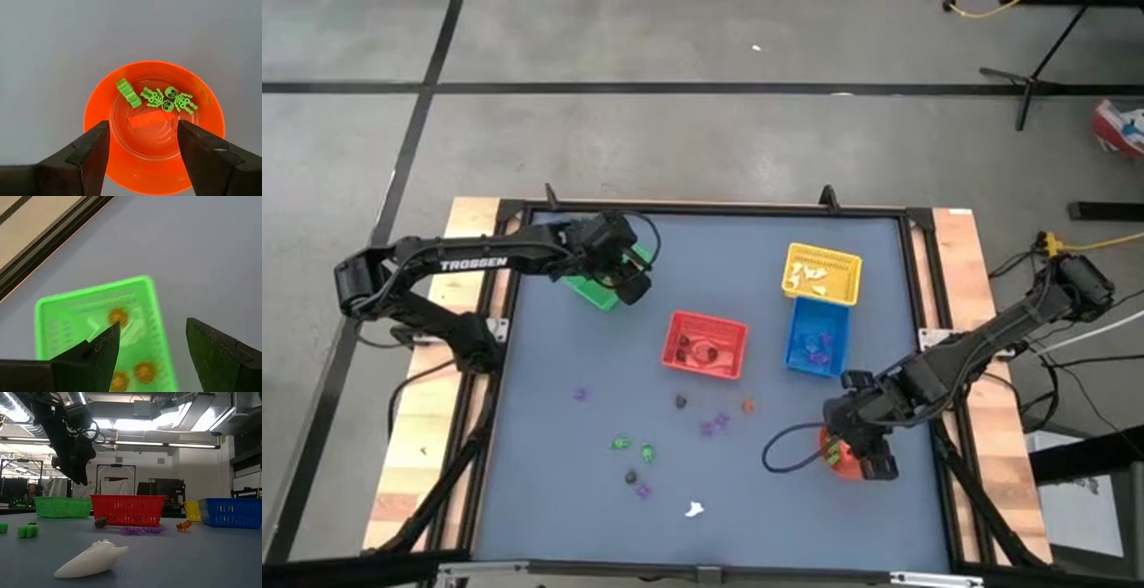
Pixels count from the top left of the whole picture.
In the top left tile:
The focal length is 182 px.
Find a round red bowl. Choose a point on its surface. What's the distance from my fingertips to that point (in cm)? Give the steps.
Where the fingertips would meet: at (143, 130), depth ≈ 10.9 cm
Round red bowl: at (211, 120), depth ≈ 15.4 cm
Forward = object depth − fingertip depth = 15.4 − 10.9 = 4.5 cm
Right of the fingertips ≈ 6.2 cm
Down from the fingertips ≈ -0.1 cm
Total distance = √(forward² + right² + down²) = √(4.5² + 6.2² + (-0.1)²) = 7.7 cm
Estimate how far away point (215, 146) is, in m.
0.071
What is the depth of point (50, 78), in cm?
21.3
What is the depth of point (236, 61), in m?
0.169
